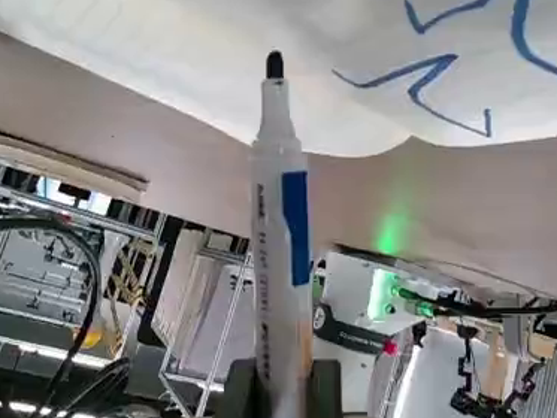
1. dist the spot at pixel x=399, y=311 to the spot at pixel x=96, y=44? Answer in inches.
29.0 inches.
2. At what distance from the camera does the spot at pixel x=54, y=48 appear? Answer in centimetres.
27.4 centimetres.
